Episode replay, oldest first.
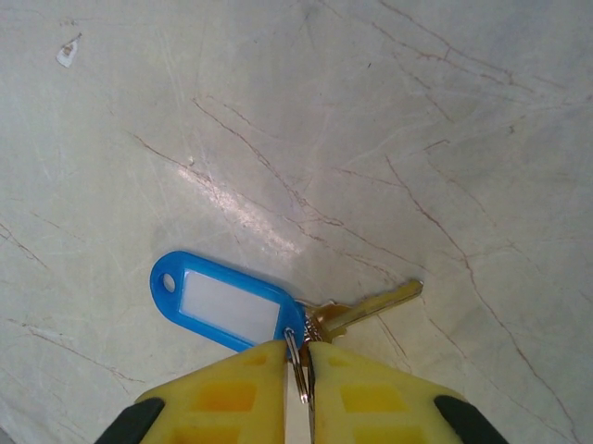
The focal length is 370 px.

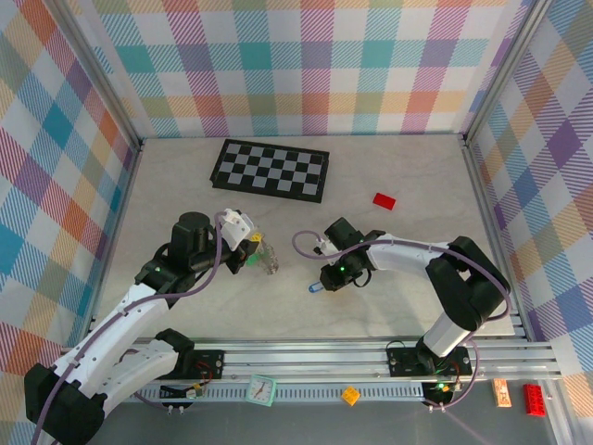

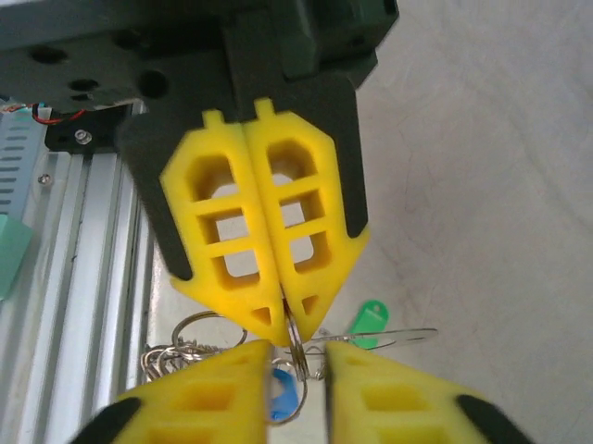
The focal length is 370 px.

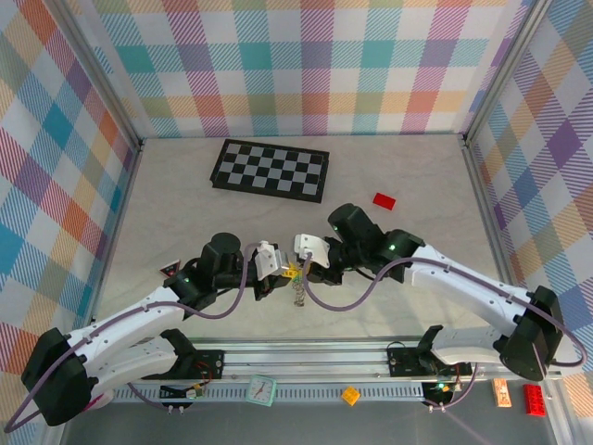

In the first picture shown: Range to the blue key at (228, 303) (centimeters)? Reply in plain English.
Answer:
10.3 cm or so.
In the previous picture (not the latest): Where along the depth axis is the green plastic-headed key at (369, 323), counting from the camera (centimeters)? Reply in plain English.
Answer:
I'd estimate 28.4 cm.
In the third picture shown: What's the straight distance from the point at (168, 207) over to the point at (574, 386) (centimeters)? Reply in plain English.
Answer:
Roughly 33.3 cm in a straight line.
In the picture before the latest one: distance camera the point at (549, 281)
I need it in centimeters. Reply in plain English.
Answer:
Estimated at 30.4 cm.
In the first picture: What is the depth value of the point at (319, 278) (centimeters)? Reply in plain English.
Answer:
Depth: 9.2 cm.
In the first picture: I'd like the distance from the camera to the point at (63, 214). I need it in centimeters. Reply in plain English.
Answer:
The point at (63, 214) sits about 11.8 cm away.
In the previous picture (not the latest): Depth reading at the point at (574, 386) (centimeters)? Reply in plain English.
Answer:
27.3 cm.
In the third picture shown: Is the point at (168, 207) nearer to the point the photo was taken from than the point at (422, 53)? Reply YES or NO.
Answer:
YES
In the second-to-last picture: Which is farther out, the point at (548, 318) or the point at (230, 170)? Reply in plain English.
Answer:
I think the point at (548, 318).
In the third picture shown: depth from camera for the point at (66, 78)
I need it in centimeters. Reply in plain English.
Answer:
Close to 8.2 cm.
